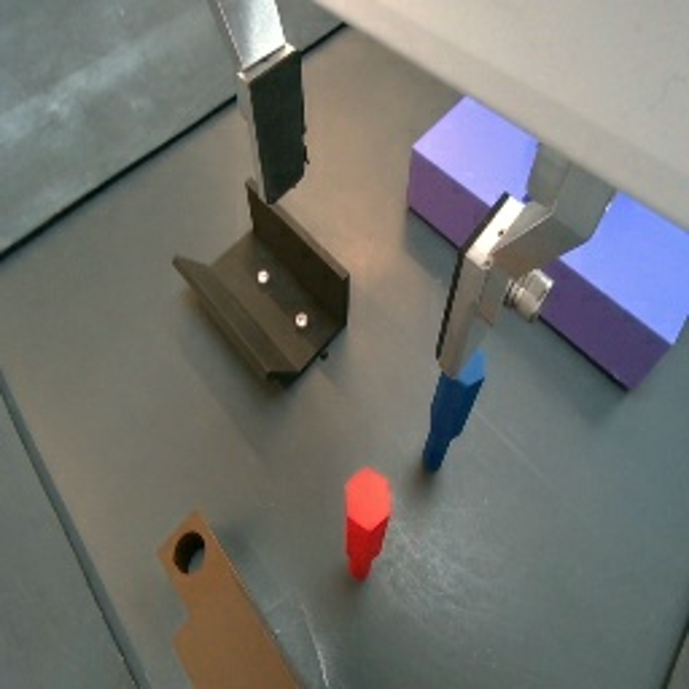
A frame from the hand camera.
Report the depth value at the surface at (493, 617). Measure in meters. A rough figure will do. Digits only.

0.26

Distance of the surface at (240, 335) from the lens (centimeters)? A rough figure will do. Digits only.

31

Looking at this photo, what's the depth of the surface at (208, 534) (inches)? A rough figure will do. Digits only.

10

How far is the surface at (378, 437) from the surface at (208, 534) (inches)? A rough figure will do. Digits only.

5

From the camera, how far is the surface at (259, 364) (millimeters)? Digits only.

300

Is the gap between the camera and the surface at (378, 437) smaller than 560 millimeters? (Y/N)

Y

